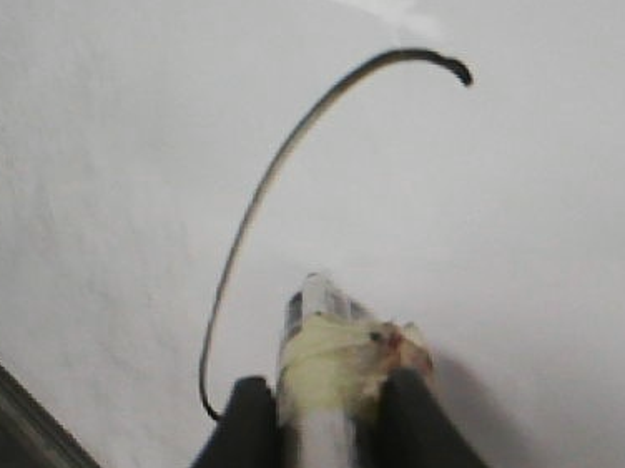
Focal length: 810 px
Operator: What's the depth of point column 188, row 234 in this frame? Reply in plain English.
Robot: Seen from the camera, point column 188, row 234 lies at a depth of 23.2 cm.
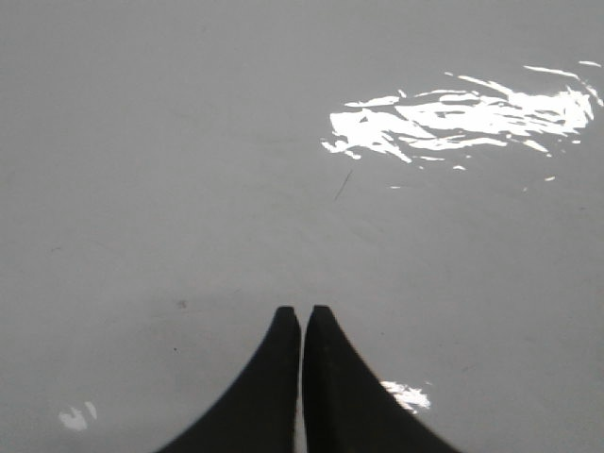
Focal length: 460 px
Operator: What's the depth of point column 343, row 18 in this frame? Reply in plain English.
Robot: Seen from the camera, point column 343, row 18 lies at a depth of 22.8 cm.
